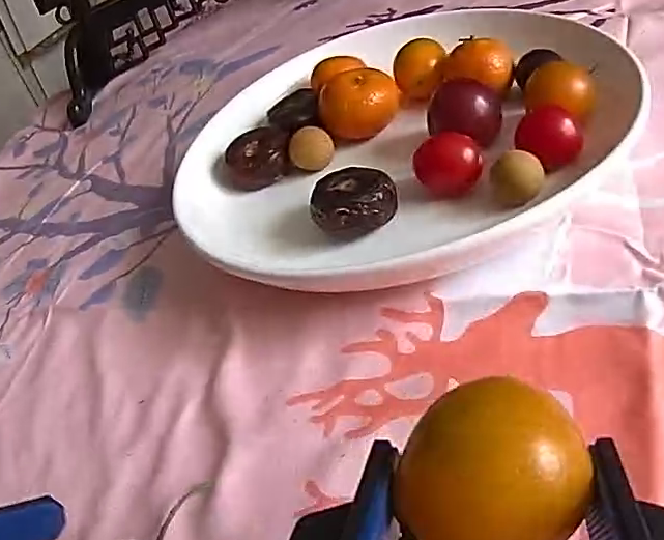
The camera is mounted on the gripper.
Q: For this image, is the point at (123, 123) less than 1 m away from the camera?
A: Yep
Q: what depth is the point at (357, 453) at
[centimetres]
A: 22.1 cm
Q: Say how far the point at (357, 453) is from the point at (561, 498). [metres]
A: 0.128 m
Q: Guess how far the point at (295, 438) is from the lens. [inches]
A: 9.3 in
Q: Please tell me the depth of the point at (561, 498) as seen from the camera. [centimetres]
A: 9.9 cm
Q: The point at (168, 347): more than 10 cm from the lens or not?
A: Yep
